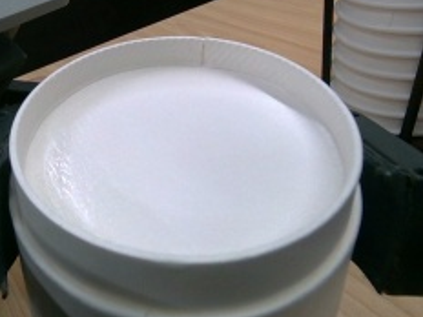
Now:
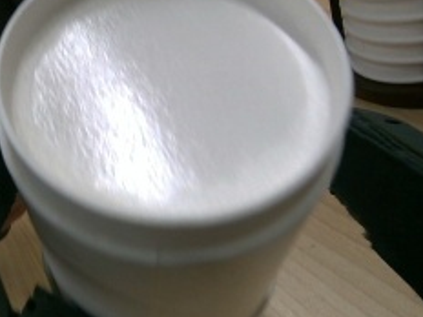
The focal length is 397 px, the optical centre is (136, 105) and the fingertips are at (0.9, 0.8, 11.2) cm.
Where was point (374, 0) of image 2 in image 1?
[367, 54]
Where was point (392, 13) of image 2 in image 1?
[382, 69]
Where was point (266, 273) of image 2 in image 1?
out of view
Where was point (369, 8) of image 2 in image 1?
[360, 59]
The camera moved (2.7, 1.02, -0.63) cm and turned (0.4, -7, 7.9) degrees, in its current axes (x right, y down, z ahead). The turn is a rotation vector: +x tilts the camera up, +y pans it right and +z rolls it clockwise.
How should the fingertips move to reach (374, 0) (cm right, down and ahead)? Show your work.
In image 1: (367, 54)
Lens distortion: small
With the camera's turn undone = (367, 54) rotated by (-0.4, 7, -7.9) degrees = (427, 15)
Disparity in x = 427 - 374 = 53 px
Pixels from centre = 427 - 136 = 291 px
Depth = (focal length * move right - pixels from centre * move ahead) / disparity = (397 * 2.7 - 291 * (-0.63)) / 53 = (1071.9 - (-183.33)) / 53 = 1255.23 / 53 = 23.7 cm
Right of the camera ≈ 14.4 cm
Down from the camera ≈ -6.3 cm
Offset = (right, down, depth) - fingertips = (14.4, -6.3, 23.7) - (0.9, 0.8, 11.2) = (13.5, -7.1, 12.5) cm
Would the fingertips close on that exact spot? no
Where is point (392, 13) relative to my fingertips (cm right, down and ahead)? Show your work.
In image 1: (382, 69)
Lens distortion: small
With the camera's turn undone = (382, 69) rotated by (-0.4, 7, -7.9) degrees = (447, 29)
Disparity in x = 447 - 392 = 55 px
Pixels from centre = 447 - 136 = 311 px
Depth = (focal length * move right - pixels from centre * move ahead) / disparity = (397 * 2.7 - 311 * (-0.63)) / 55 = (1071.9 - (-195.93)) / 55 = 1267.83 / 55 = 23.1 cm
Right of the camera ≈ 15.1 cm
Down from the camera ≈ -5.4 cm
Offset = (right, down, depth) - fingertips = (15.1, -5.4, 23.1) - (0.9, 0.8, 11.2) = (14.2, -6.2, 11.9) cm
Would the fingertips close on that exact spot? no
